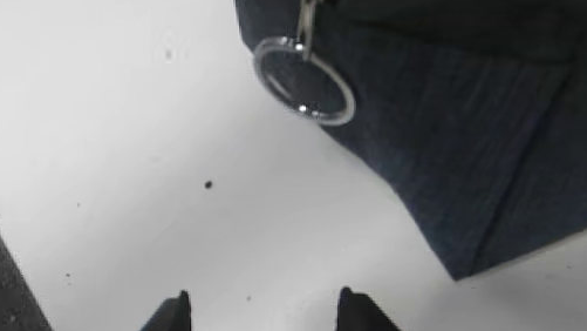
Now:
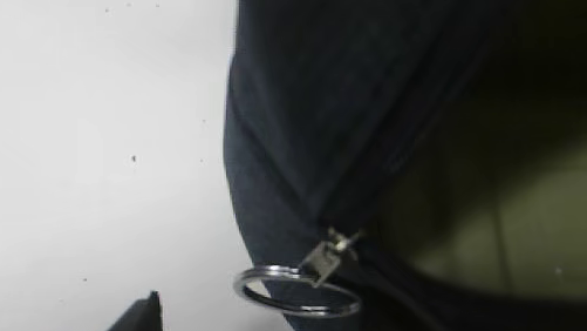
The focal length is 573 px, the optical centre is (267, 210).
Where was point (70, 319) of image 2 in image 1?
[165, 195]
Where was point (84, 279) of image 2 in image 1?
[167, 163]
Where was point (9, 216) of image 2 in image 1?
[91, 133]
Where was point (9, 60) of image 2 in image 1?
[53, 13]
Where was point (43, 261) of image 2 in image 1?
[129, 158]
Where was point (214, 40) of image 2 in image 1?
out of view
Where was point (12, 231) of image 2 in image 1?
[97, 144]
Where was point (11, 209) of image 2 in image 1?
[90, 127]
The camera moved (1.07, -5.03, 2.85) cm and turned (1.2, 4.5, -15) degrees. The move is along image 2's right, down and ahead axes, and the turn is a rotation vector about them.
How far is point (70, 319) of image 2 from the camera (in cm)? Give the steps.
Same point in image 1: (165, 195)
Lens distortion: small
With the camera's turn undone = (165, 195) rotated by (-1.2, -4.5, 15) degrees = (124, 174)
Disparity in y = 174 − 319 = -145 px
Pixels from centre = 174 − 210 = -36 px
Depth = (focal length × move down − pixels from centre × move ahead) ÷ disparity = (573 × (-5.03) − (-36) × 2.85) ÷ (-145) = (-2882.19 − (-102.6)) ÷ (-145) = -2779.59 ÷ (-145) = 19.2 cm
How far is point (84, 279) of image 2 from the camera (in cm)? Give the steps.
Same point in image 1: (167, 163)
Lens distortion: small
With the camera's turn undone = (167, 163) rotated by (-1.2, -4.5, 15) degrees = (135, 144)
Disparity in y = 144 − 279 = -135 px
Pixels from centre = 144 − 210 = -66 px
Depth = (focal length × move down − pixels from centre × move ahead) ÷ disparity = (573 × (-5.03) − (-66) × 2.85) ÷ (-135) = (-2882.19 − (-188.1)) ÷ (-135) = -2694.09 ÷ (-135) = 20.0 cm
